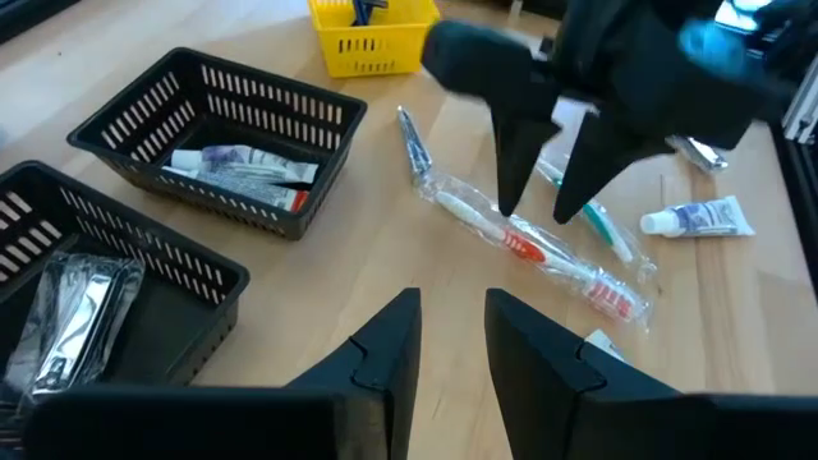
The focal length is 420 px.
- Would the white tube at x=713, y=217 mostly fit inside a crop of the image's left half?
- no
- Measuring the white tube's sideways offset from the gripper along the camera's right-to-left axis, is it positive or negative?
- negative
